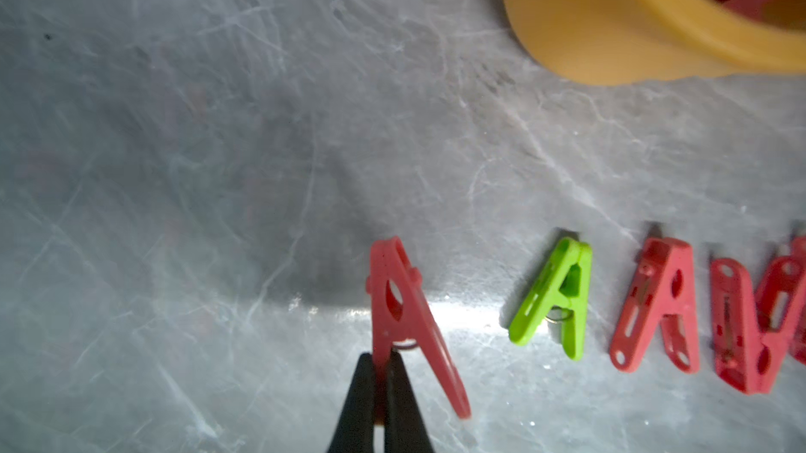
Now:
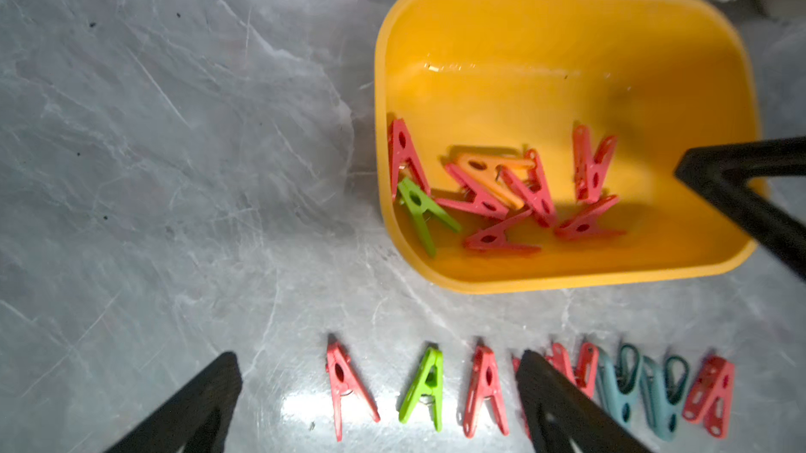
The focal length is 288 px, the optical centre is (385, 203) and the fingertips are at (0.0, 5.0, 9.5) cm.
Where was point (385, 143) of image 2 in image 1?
out of view
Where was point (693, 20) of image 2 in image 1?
out of view
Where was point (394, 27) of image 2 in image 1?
out of view
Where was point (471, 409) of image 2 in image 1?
[634, 331]
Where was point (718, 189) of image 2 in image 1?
out of view
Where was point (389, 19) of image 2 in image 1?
out of view
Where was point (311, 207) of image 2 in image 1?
out of view
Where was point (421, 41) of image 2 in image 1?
out of view
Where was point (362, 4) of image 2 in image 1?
out of view
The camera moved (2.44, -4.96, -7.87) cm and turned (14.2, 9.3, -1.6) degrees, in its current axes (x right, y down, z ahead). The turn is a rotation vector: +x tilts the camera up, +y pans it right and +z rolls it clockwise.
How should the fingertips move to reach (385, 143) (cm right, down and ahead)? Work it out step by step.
Same point in image 1: out of view, so can't triangulate
Estimated depth ≈ 14.9 cm
Right of the camera ≈ 0.0 cm
Down from the camera ≈ -2.9 cm
From the fingertips = (right, down, depth) - fingertips = (0.0, -2.9, 14.9) - (0.0, 5.0, 9.5) = (0.0, -7.9, 5.4) cm
Between the fingers? no
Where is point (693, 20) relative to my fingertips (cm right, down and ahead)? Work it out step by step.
Same point in image 1: out of view, so can't triangulate
Estimated depth ≈ 18.0 cm
Right of the camera ≈ 19.4 cm
Down from the camera ≈ -10.7 cm
From the fingertips = (right, down, depth) - fingertips = (19.4, -10.7, 18.0) - (0.0, 5.0, 9.5) = (19.4, -15.7, 8.5) cm
Between the fingers? no
